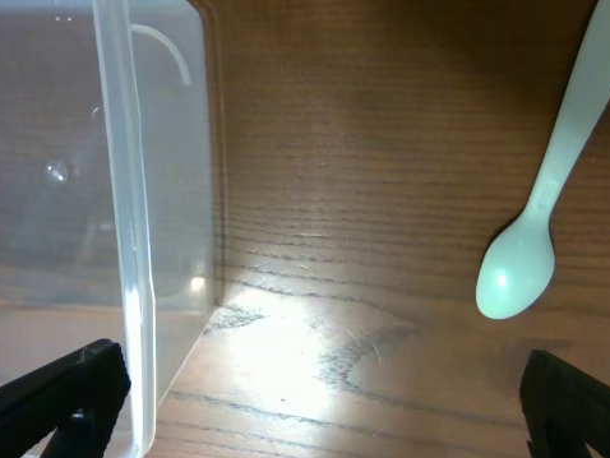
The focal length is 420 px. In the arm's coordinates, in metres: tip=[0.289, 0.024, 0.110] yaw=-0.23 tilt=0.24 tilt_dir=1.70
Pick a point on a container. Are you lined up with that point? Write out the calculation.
Container: pixel (61, 139)
Going straight down, the gripper lands at: (339, 246)
Error right in the image ≈ -0.146 m
Error up in the image ≈ 0.054 m
Image right, in the arm's axes = (cos(yaw), sin(yaw)) = (cos(-0.23), sin(-0.23)) = (0.974, -0.228)
Image up, in the arm's axes = (-sin(yaw), cos(yaw)) = (0.228, 0.974)
Move = error right × image right + error up × image up = -0.146 × (0.974, -0.228) + 0.054 × (0.228, 0.974) = (-0.130, 0.086) m
Target = tip + move = (0.289, 0.024) + (-0.130, 0.086) = (0.159, 0.110) m
Length of the move = √((-0.130)² + 0.086²) = 0.156 m
Lined up (within 0.02 m)? 0.156 ≥ 0.02, so no
